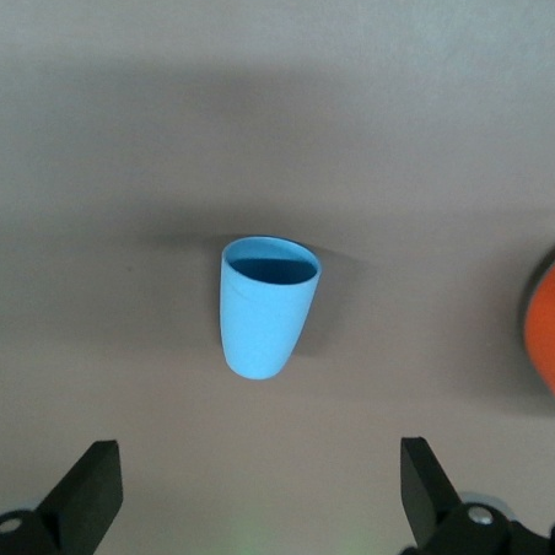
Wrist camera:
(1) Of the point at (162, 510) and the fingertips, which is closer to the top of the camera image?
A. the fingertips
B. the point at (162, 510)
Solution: A.
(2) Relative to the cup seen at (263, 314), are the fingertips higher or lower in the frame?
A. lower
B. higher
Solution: A.
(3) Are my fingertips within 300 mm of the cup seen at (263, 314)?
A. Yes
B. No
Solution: A.
